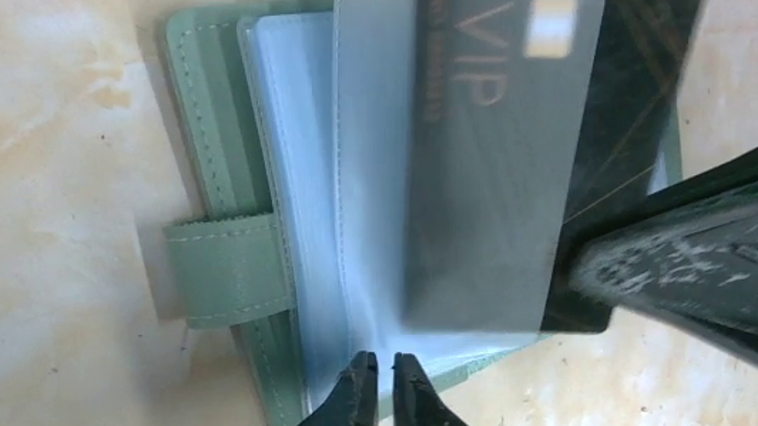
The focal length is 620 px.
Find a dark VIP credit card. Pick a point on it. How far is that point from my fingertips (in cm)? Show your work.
Where the fingertips would meet: pixel (384, 369), depth: about 14.9 cm
Dark VIP credit card: pixel (549, 46), depth: about 11.6 cm
Ahead = object depth - fingertip depth = 11.6 - 14.9 = -3.3 cm
Right of the fingertips: about 3.1 cm
Down from the fingertips: about -6.6 cm
Total distance = sqrt(ahead^2 + right^2 + down^2) = sqrt((-3.3)^2 + 3.1^2 + (-6.6)^2) = 8.0 cm
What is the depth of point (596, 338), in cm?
20.7
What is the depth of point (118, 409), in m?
0.131
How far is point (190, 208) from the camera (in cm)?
13.4
